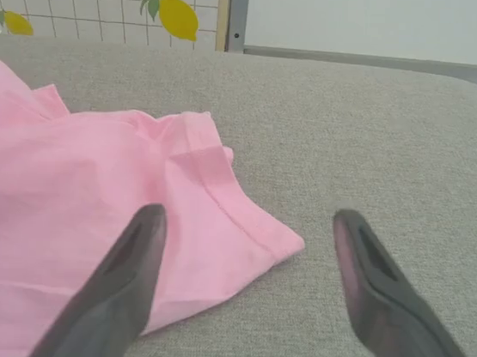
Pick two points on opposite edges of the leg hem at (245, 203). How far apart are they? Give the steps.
Real size ≈ 9.5 cm
Edges: (186, 123), (286, 258)
Size in pixels = sqrt((286 - 186)^2 + (258 - 123)^2) = 168 px
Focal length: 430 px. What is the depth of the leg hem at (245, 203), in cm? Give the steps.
Distance = focal length * real size / size in pixels = 430 * 9.5 / 168 = 24.3 cm
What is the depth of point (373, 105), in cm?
37.3
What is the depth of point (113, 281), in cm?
7.9
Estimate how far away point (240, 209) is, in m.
0.231
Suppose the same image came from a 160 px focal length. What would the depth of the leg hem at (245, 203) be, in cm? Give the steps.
Distance = focal length * real size / size in pixels = 160 * 9.5 / 168 = 9.0 cm
